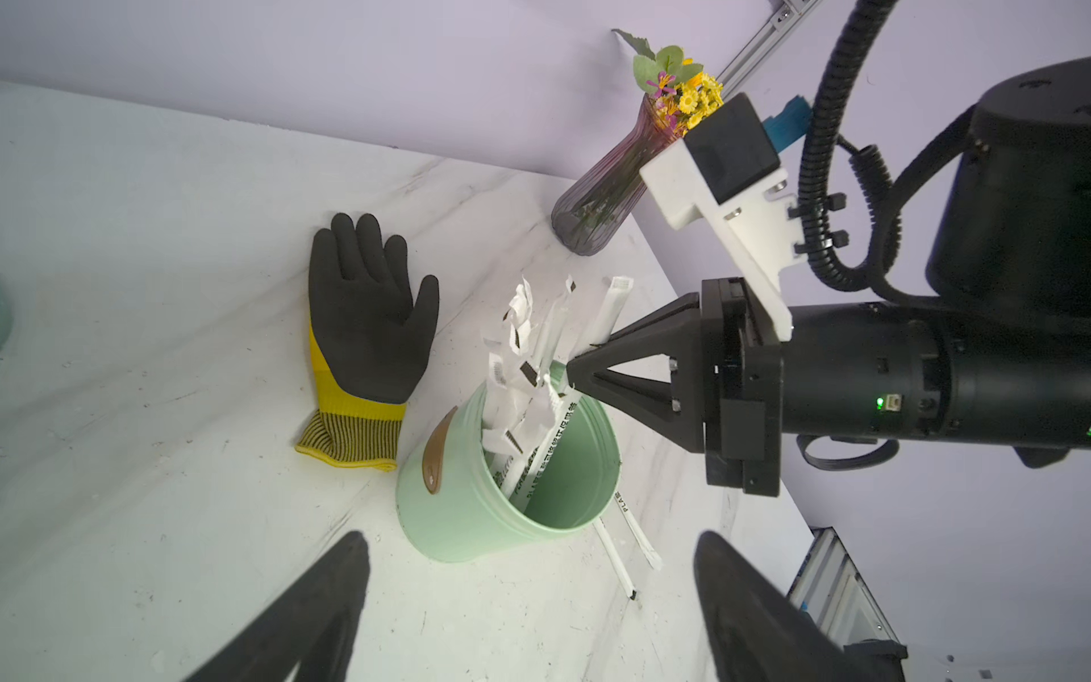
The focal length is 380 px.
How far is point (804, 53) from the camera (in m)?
0.619
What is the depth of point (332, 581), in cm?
7.7
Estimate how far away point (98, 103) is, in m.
0.323
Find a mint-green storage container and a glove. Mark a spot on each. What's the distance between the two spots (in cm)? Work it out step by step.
Mint-green storage container: at (463, 522), depth ≈ 23.5 cm
Glove: at (373, 335), depth ≈ 35.0 cm
Offset in the image plane ≈ 15.0 cm
Depth offset = 35.0 - 23.5 = 11.5 cm
Total distance = √(offset in the image plane² + depth offset²) = √(15.0² + 11.5²) = 18.9 cm
